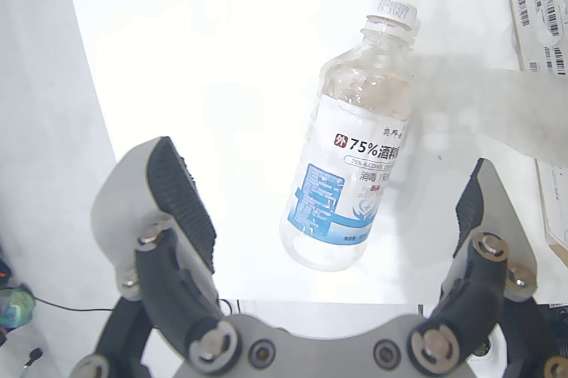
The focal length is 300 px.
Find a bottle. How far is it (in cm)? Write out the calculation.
Position in the image: (356, 131)
Edges: (318, 269), (391, 0)
Span in pixels = sqrt((391 - 318)^2 + (269 - 0)^2) = 279 px
Physical span: about 17.3 cm
Distance = focal length * physical span / span in pixels = 300 * 17.3 / 279 = 18.6 cm
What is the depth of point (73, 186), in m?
1.098
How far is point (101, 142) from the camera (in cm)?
102.5
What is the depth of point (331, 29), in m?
0.217
